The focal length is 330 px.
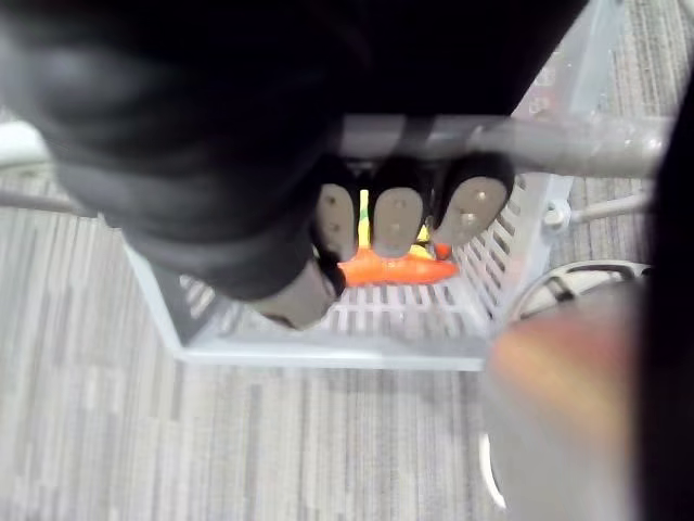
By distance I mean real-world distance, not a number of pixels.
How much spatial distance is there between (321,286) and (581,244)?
1.851 feet

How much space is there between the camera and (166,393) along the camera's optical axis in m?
0.723

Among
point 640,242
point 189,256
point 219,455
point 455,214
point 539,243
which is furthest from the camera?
point 219,455

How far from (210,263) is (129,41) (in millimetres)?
41

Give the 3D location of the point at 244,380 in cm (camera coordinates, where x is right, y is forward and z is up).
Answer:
(-19.1, 67.0, -21.8)

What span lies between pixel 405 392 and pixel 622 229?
42.2 centimetres

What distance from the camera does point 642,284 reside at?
126mm

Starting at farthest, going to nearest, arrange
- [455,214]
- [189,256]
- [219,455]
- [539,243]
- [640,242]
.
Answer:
[219,455] → [640,242] → [539,243] → [455,214] → [189,256]

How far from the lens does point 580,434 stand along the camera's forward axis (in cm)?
11.6

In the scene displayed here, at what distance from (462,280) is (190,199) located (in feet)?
1.089

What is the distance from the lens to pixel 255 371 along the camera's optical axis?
66.8 cm

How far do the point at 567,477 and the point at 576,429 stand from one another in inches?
0.69

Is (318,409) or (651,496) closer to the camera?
(651,496)

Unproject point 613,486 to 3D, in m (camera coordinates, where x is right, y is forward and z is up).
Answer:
(0.089, 0.104, -0.069)

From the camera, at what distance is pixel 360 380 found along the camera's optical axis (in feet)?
1.972

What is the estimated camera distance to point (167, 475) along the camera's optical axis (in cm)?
68.0

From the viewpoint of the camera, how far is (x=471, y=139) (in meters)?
0.078

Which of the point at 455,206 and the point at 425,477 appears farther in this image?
the point at 425,477

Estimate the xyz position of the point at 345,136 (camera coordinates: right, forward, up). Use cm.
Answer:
(0.2, 8.0, 3.4)

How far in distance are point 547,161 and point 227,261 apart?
0.080 m

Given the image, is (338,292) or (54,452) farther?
(54,452)

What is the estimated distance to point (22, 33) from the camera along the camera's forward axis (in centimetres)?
3.8

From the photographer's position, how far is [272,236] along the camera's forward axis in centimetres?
7.0
